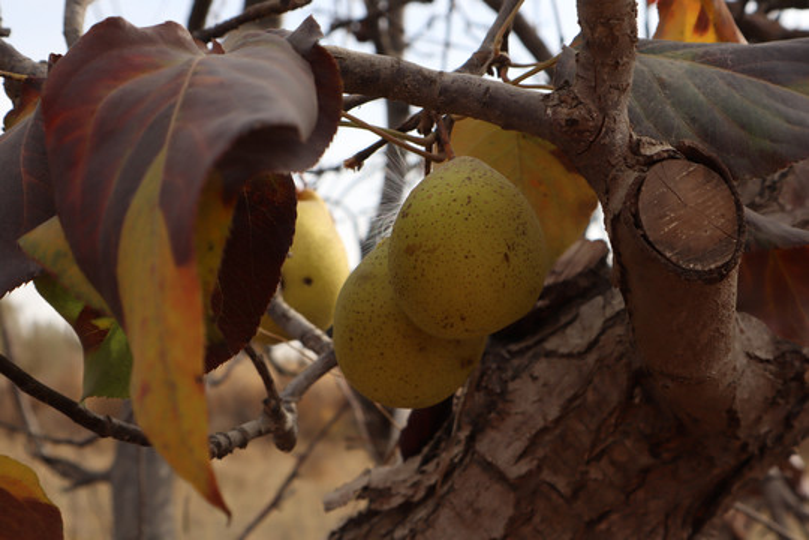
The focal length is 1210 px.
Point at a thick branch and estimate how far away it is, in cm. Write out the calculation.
Position in the image: (445, 92)
Edges: (328, 50), (547, 119)
Size in pixels = √((547 − 328)² + (119 − 50)²) = 230 px
Actual size ≈ 7.0 cm
Distance from the camera = focal length × actual size / size in pixels = 1210 × 7.0 / 230 = 36.8 cm
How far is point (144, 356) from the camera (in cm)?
24.8
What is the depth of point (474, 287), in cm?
38.9
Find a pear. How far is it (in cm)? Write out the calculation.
Position in the image: (466, 252)
Edges: (465, 336), (469, 158)
Size in pixels = √((469 − 465)² + (336 − 158)²) = 178 px
Actual size ≈ 5.8 cm
Distance from the camera = focal length × actual size / size in pixels = 1210 × 5.8 / 178 = 39.4 cm
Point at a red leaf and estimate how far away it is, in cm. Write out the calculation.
Position in the image: (252, 261)
Edges: (213, 368), (279, 174)
Size in pixels = √((279 − 213)² + (368 − 174)²) = 205 px
Actual size ≈ 6.2 cm
Distance from the camera = focal length × actual size / size in pixels = 1210 × 6.2 / 205 = 36.6 cm
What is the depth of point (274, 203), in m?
0.366
